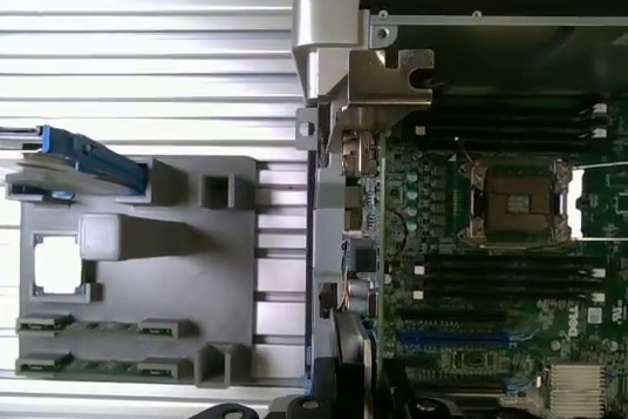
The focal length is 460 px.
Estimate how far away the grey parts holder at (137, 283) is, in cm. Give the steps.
True span ≈ 21.9 cm
Edge pixels: (22, 264), (255, 271)
Span in pixels = sqrt((255 - 22)^2 + (271 - 264)^2) = 233 px
Distance = focal length * true span / span in pixels = 460 * 21.9 / 233 = 43.2 cm
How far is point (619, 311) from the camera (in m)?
0.39
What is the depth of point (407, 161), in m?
0.40
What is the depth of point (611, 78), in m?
0.34
